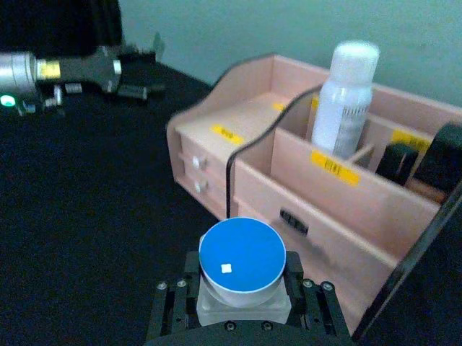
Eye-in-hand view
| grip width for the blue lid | 0.045 meters |
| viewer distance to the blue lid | 0.152 meters |
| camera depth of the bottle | 0.238 meters |
